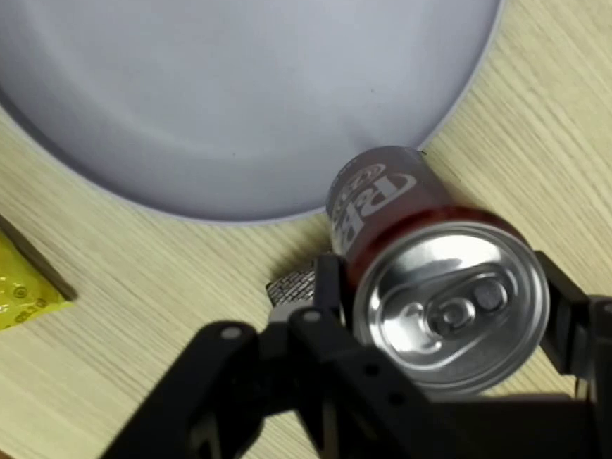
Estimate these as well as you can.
Out of the spot at pixel [350, 340] and the spot at pixel [145, 8], closest to the camera is the spot at pixel [350, 340].
Out of the plate at pixel [220, 84] and the spot at pixel [151, 440], closest to the camera is the spot at pixel [151, 440].
Out of the spot at pixel [397, 32] and the spot at pixel [178, 368], closest to the camera is the spot at pixel [178, 368].
Out of the spot at pixel [520, 342] and the spot at pixel [313, 436], closest to the camera is the spot at pixel [313, 436].
Going straight from the plate at pixel [220, 84] to the spot at pixel [151, 440] covers 20.9 cm.
